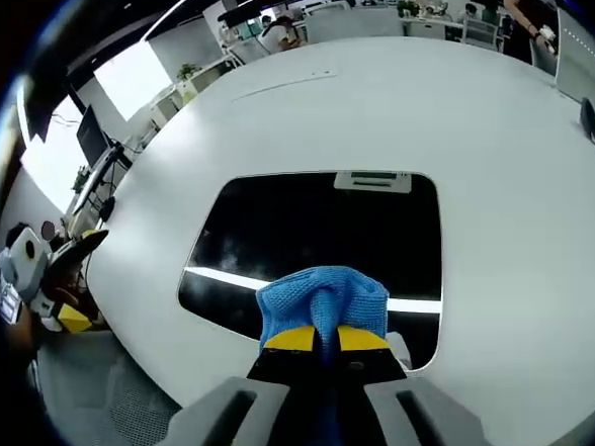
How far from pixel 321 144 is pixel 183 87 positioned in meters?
4.188

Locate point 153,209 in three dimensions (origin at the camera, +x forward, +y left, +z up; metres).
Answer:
(0.314, 0.256, 0.026)

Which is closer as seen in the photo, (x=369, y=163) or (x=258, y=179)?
(x=369, y=163)

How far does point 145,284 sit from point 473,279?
13.86 inches

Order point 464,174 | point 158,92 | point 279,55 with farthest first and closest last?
point 158,92 > point 279,55 > point 464,174

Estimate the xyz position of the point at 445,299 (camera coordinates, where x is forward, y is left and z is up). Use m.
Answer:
(0.111, -0.099, -0.051)

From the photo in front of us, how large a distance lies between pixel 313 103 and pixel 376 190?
0.747ft

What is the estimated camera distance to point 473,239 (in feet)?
0.406

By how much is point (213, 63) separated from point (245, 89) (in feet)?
12.961

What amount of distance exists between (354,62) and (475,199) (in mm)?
479

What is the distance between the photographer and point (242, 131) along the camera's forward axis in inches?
13.24

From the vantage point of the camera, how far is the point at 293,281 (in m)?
0.113

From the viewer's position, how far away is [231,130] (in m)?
0.357

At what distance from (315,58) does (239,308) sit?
0.711m

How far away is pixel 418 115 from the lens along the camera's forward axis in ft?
0.724

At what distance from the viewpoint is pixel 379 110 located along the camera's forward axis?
248 mm

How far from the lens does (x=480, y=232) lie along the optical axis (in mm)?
124

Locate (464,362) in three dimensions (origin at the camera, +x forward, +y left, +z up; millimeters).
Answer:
(84, -109, -92)

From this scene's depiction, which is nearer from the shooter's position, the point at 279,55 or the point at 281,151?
the point at 281,151

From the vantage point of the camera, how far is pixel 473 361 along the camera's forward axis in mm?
81

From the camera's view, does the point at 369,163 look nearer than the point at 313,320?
No

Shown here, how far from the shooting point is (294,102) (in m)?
0.340

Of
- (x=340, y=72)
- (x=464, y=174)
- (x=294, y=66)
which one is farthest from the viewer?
(x=294, y=66)
